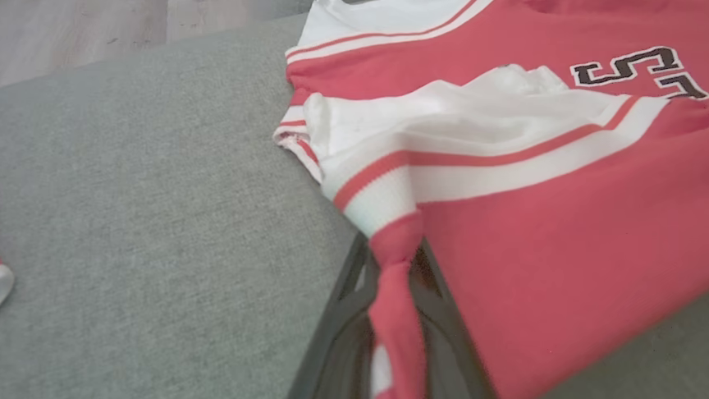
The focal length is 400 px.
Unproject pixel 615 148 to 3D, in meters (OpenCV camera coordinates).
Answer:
(0.104, -0.021, 0.151)

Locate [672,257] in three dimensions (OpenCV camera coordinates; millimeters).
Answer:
(103, 19, 119)

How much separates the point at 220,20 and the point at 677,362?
4.244ft

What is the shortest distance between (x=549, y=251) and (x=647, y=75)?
13.8 cm

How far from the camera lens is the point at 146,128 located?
0.729 feet

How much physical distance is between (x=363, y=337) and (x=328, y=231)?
8.9 centimetres

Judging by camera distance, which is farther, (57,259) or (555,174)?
(57,259)

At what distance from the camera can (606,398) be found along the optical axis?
4.41 inches

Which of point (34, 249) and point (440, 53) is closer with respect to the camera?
point (34, 249)

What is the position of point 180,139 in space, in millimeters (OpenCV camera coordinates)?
(-87, -30, 210)

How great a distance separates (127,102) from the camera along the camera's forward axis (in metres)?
0.25

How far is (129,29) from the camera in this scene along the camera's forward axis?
119.8 cm

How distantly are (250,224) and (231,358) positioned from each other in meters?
0.05

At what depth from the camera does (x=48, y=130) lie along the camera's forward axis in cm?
23.6

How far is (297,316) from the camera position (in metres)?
0.14

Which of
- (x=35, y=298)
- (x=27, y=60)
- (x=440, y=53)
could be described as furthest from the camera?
(x=27, y=60)

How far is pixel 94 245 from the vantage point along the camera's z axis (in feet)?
0.56

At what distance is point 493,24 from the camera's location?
0.24 m

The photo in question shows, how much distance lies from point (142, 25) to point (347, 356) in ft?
4.58

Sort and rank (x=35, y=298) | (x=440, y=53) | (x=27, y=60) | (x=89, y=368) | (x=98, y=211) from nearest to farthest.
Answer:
1. (x=89, y=368)
2. (x=35, y=298)
3. (x=98, y=211)
4. (x=440, y=53)
5. (x=27, y=60)

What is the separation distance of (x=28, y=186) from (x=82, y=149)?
1.17 inches

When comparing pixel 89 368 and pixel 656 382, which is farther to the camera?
pixel 89 368

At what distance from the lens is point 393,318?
74 mm
